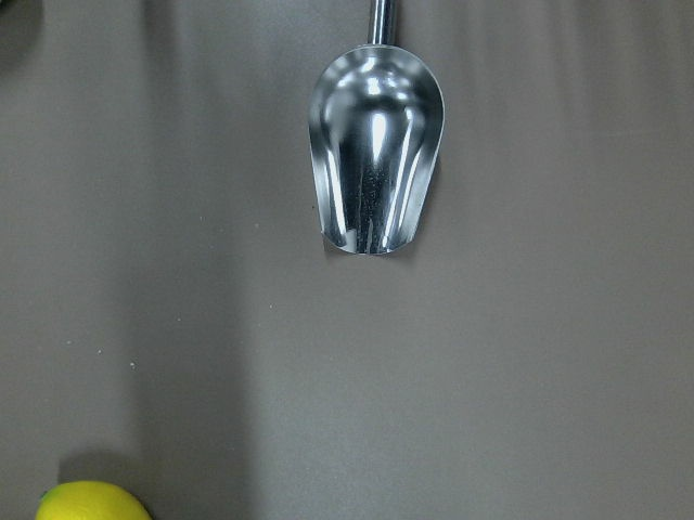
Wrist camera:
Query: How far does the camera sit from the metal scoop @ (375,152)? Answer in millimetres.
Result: 364
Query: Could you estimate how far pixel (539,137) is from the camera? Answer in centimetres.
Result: 39.6
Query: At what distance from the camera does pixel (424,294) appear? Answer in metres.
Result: 0.390
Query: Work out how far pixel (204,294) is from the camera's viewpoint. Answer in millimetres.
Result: 386
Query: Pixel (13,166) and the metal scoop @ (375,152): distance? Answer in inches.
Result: 11.0
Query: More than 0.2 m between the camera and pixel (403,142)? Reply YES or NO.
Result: YES
